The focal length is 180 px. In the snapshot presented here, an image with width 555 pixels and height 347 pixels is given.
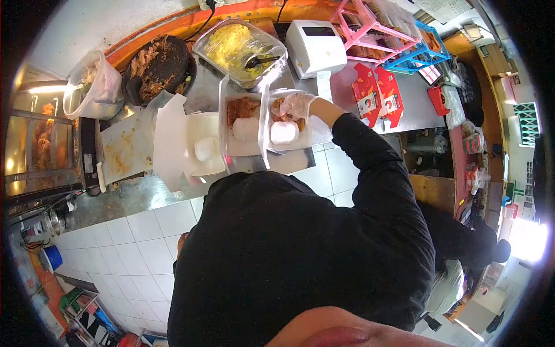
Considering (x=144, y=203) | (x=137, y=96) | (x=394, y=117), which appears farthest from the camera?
(x=394, y=117)

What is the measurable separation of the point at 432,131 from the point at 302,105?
1538 mm

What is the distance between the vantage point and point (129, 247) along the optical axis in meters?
1.313

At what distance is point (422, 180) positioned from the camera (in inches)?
45.60

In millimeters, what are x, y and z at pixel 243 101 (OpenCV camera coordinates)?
(-98, -230, 500)

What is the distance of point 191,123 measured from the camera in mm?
494

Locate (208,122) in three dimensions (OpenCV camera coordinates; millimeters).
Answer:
(-207, -171, 509)

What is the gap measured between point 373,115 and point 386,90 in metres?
0.188

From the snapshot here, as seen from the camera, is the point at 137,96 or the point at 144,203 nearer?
the point at 137,96

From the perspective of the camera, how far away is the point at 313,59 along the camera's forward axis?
50.6 cm

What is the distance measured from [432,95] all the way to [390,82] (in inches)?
25.66

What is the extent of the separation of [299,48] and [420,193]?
1.468m

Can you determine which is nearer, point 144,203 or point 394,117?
point 144,203

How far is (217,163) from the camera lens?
0.553m

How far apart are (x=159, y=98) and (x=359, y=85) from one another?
0.776 meters

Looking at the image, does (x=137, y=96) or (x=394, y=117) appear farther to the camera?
(x=394, y=117)

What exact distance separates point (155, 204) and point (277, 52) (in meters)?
0.678

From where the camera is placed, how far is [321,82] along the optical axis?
61.4cm

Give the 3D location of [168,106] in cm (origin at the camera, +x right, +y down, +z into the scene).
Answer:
(-28.6, -19.0, 38.6)

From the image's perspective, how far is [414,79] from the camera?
29.10 inches

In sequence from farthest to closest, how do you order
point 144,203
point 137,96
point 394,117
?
point 394,117
point 144,203
point 137,96

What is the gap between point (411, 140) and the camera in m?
1.328

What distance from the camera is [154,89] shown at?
45.8cm
